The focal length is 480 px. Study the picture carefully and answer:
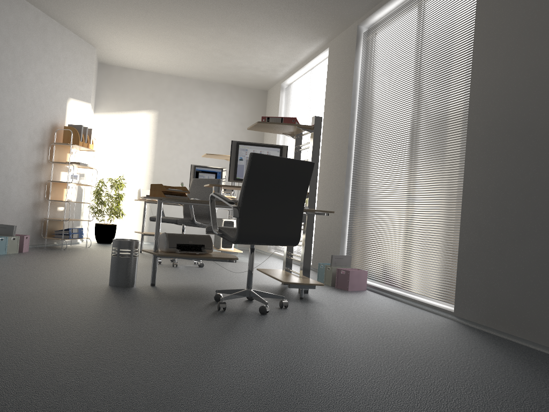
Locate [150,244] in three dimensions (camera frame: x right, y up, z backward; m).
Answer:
(-2.10, -0.66, -8.07)

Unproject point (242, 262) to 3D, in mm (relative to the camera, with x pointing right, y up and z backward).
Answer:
(-428, -759, -6379)

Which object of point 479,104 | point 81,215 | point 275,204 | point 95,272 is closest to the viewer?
point 275,204

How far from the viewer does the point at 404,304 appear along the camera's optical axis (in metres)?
4.02

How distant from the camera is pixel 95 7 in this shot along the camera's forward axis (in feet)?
18.9

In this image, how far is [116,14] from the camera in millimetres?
5911

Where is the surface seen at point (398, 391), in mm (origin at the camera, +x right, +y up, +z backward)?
(491, -737, -1891)

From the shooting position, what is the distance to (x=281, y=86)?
8.17 metres

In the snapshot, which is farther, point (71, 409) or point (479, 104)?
point (479, 104)

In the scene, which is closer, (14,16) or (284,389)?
(284,389)

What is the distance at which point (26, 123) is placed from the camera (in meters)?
5.87

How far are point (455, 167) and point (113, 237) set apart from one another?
5628mm

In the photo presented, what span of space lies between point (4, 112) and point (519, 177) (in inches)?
211

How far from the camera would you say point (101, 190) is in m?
7.48

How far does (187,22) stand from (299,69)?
1.99m

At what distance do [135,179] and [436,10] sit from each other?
18.5 feet

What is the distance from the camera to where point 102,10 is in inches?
230

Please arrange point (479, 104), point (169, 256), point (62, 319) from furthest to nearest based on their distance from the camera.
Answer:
point (169, 256) → point (479, 104) → point (62, 319)

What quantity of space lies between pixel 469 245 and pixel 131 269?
8.44 feet

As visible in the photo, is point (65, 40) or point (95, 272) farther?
point (65, 40)

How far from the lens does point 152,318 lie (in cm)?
279

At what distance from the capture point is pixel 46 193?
6363mm

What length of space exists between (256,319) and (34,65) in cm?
481
